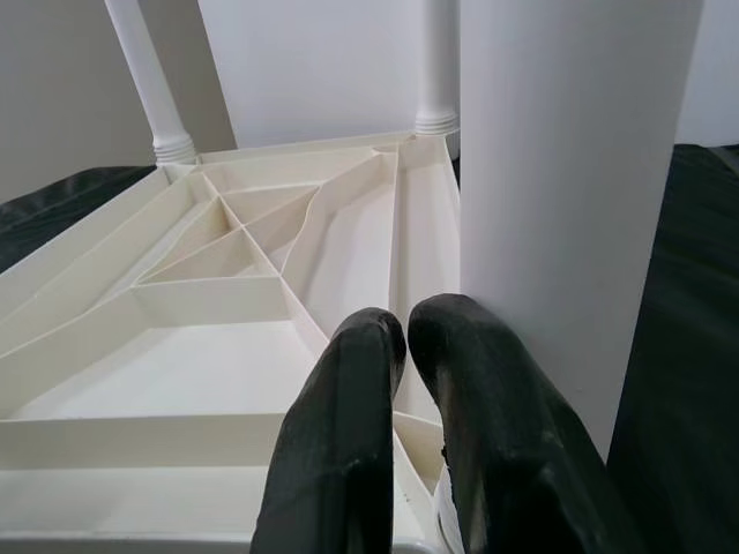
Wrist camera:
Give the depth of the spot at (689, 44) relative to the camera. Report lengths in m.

It's roughly 0.069 m from the lens.

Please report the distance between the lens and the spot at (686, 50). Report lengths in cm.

It's 6.9 cm away.

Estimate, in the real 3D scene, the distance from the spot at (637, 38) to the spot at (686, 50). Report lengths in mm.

The distance is about 11 mm.

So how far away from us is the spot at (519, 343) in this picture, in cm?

7.6 cm from the camera.

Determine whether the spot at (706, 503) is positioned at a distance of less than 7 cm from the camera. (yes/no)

No

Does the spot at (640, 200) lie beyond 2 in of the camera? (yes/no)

Yes

